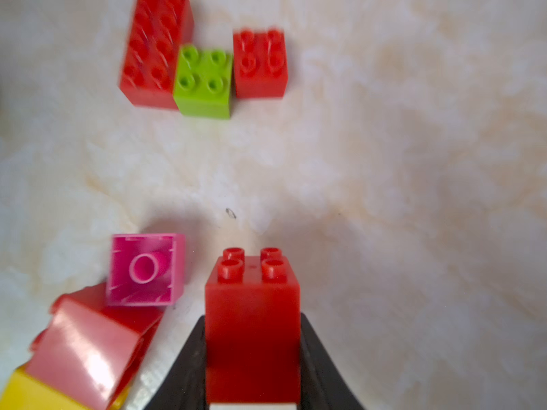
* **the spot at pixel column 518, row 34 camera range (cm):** 18.3
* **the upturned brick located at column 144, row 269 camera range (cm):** 11.3
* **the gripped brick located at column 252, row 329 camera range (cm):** 7.8
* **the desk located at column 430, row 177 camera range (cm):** 16.0
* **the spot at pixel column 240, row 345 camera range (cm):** 7.8
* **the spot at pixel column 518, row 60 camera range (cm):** 18.0
